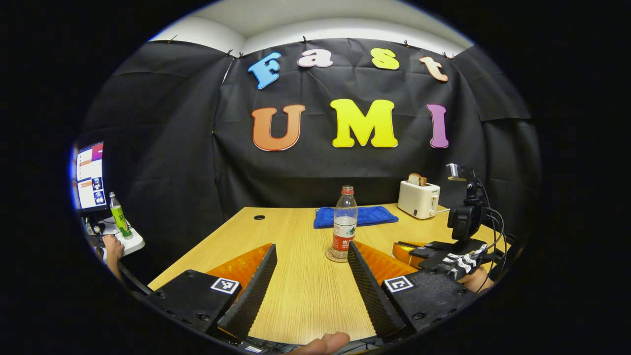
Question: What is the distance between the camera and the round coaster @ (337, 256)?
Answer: Around 36.5 centimetres.

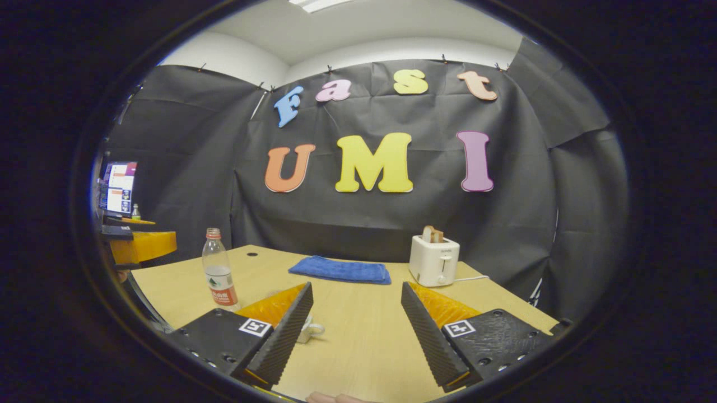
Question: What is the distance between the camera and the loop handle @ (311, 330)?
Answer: Around 24.9 centimetres.

